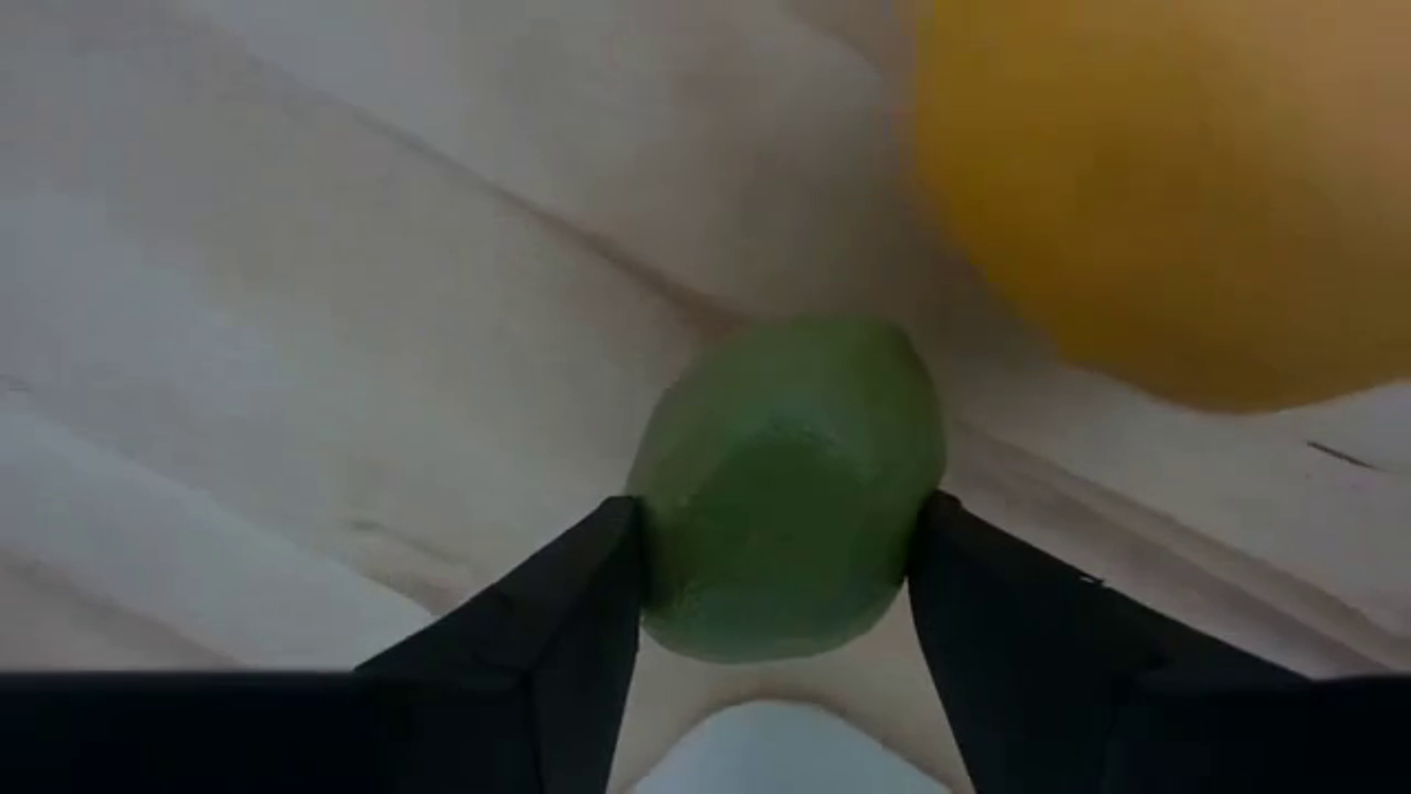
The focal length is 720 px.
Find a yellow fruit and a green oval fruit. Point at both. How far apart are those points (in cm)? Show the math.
Yellow fruit: at (1162, 142), depth ≈ 7.4 cm
Green oval fruit: at (785, 470), depth ≈ 9.1 cm
Difference across the image ≈ 5.2 cm
Depth difference = 9.1 − 7.4 = 1.7 cm
Total distance = √(difference across the image² + depth difference²) = √(5.2² + 1.7²) = 5.5 cm
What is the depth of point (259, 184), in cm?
13.8
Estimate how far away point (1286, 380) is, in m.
0.083
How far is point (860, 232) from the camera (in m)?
0.125
